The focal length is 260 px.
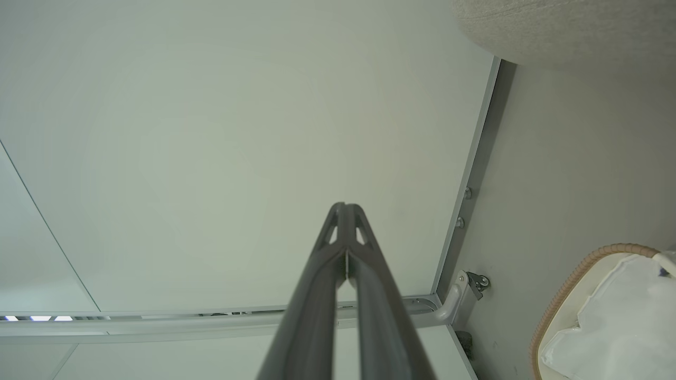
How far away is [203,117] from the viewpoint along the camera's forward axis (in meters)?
0.603

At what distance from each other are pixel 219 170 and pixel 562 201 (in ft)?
2.545

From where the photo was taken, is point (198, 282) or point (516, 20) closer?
point (516, 20)

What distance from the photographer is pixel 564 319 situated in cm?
36.8

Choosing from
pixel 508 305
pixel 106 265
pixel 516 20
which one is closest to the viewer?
pixel 516 20

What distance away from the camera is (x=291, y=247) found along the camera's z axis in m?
0.798

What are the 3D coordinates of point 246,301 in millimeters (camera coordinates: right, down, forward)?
(-314, 387, 885)

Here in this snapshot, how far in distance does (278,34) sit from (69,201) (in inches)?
27.38

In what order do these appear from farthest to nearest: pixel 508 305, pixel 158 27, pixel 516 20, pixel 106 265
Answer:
pixel 106 265
pixel 508 305
pixel 158 27
pixel 516 20

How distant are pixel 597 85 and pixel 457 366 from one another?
2.420 feet

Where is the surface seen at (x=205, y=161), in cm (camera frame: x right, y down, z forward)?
(-33.4, -6.9, 65.0)

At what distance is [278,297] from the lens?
89.1 centimetres

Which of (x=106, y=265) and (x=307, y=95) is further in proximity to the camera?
(x=106, y=265)

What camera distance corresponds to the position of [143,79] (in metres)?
0.553

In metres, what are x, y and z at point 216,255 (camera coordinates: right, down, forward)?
(-0.368, 0.202, 0.782)

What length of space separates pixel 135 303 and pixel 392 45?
110.5cm

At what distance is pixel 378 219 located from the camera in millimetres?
776

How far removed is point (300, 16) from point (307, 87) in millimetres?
141

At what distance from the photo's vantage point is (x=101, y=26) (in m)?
0.500

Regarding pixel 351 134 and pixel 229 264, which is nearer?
pixel 351 134

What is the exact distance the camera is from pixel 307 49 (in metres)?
0.557

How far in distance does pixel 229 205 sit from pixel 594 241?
80.5cm

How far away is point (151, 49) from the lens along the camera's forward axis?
1.738ft
